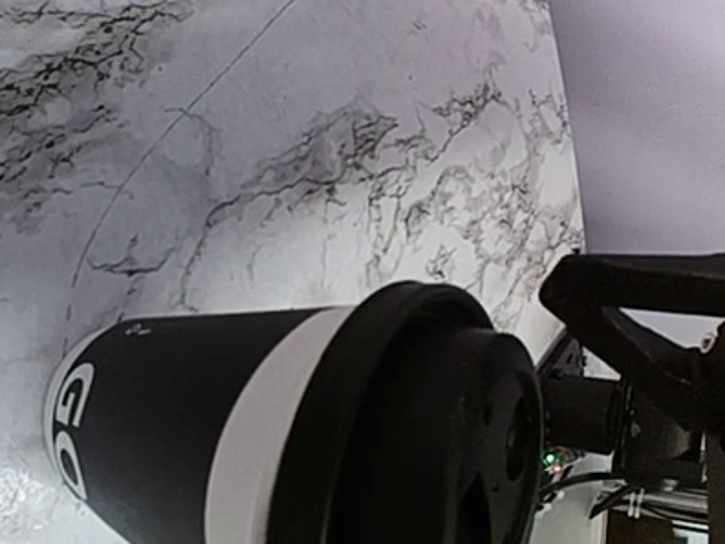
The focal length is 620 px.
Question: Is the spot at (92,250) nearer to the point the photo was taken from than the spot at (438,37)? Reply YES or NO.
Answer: YES.

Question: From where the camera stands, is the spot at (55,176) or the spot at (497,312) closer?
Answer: The spot at (55,176).

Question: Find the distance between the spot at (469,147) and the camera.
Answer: Around 0.381 metres.

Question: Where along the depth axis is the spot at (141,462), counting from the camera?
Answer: Around 0.119 metres.

